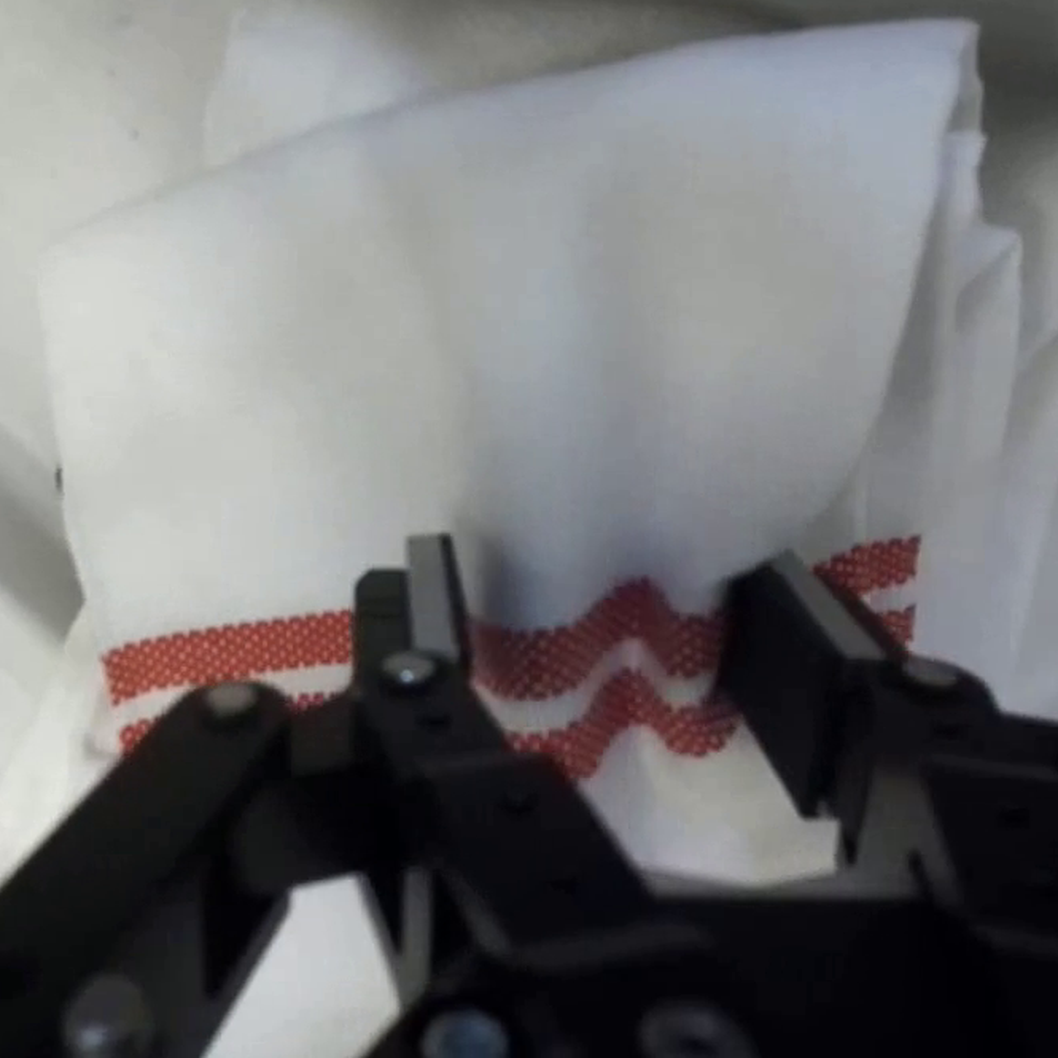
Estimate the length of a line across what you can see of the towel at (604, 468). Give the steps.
Real span ≈ 17.1 cm
Opposite edges: (58, 426), (1048, 503)
Span in the image = √((1048 - 58)² + (503 - 426)²) = 993 px
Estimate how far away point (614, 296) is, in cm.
15.6
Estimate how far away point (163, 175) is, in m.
0.209
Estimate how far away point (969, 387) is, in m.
0.181
